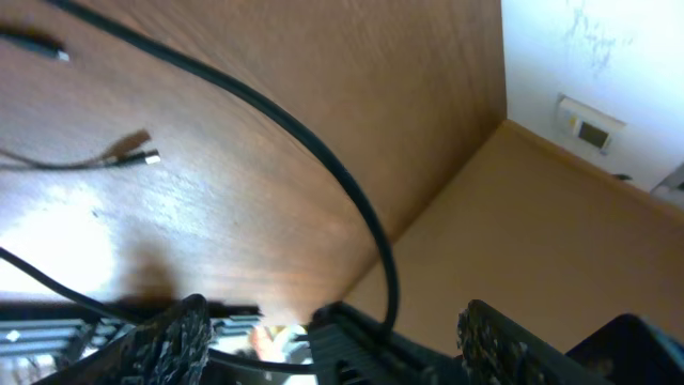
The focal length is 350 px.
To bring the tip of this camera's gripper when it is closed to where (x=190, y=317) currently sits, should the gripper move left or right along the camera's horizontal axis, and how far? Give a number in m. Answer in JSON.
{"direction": "left", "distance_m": 0.037}

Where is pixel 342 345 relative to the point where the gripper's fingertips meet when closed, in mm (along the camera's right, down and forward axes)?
(1, 18, 21)

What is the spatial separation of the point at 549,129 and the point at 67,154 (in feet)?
3.071

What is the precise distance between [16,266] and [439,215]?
0.862m

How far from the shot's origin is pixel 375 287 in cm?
98.0

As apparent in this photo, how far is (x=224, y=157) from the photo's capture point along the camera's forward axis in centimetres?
42.9

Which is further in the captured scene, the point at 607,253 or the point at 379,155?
the point at 607,253

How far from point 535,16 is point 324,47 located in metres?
0.397

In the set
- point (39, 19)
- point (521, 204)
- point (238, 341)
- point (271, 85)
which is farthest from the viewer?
point (521, 204)

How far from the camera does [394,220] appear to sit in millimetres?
892

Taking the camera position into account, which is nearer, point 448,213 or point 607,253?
point 607,253

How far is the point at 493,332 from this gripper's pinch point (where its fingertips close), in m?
0.039

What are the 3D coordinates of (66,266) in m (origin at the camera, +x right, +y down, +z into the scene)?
(-0.307, 0.082, 0.382)

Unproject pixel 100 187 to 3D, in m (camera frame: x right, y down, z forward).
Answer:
(-0.247, -0.005, 0.351)

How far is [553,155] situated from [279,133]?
0.754 metres

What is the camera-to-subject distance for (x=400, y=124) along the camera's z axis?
63.6 cm

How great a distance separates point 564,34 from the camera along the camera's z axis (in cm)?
56.2

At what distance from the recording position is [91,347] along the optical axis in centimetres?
44.6

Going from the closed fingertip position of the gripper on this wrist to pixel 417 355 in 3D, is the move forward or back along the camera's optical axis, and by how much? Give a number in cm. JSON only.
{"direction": "forward", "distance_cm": 2.6}

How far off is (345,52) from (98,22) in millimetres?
270

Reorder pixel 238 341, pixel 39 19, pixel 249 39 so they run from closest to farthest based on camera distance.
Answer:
pixel 39 19 < pixel 249 39 < pixel 238 341

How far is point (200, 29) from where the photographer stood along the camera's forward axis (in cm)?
32.1

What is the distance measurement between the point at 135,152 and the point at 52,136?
6.8 cm

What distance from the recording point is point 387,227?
885 mm

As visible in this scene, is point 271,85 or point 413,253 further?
point 413,253

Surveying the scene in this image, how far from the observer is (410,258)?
97.1 cm

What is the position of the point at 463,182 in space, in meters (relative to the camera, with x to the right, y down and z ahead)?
(0.334, -0.029, 0.964)
